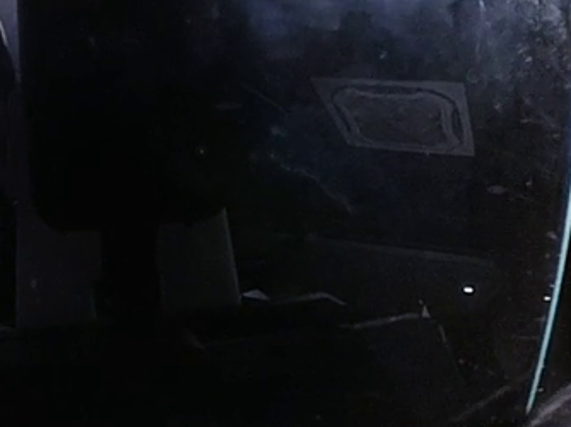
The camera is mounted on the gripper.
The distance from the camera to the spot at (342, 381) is six centimetres.
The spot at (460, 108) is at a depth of five centimetres.
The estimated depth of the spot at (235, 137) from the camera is five centimetres.
